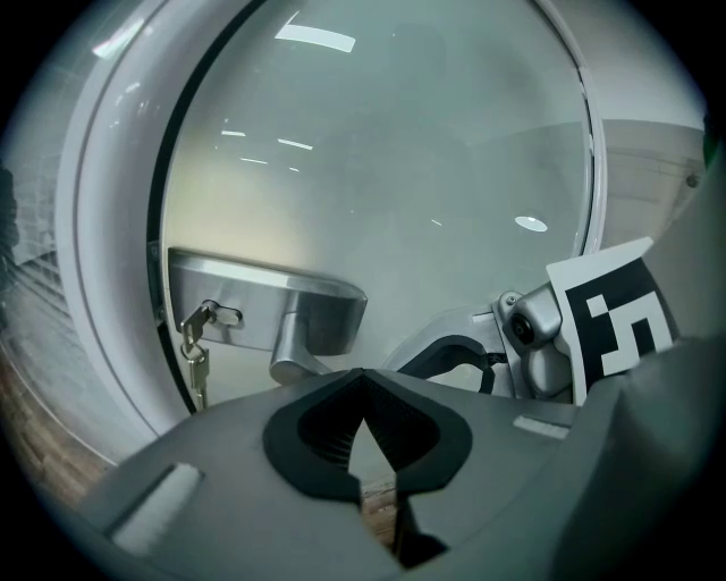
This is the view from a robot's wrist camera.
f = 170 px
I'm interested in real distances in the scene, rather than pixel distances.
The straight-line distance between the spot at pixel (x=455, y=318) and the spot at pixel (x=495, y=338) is 3 cm.
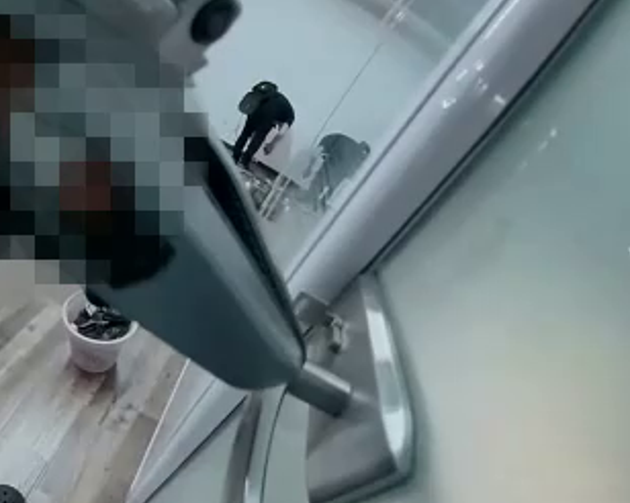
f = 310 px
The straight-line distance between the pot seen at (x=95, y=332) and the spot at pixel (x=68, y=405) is 28 cm.
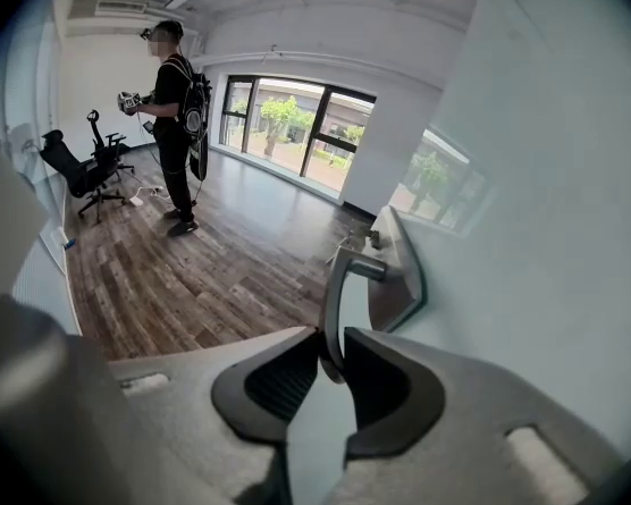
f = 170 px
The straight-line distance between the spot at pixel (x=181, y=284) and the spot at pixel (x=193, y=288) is 11 cm.
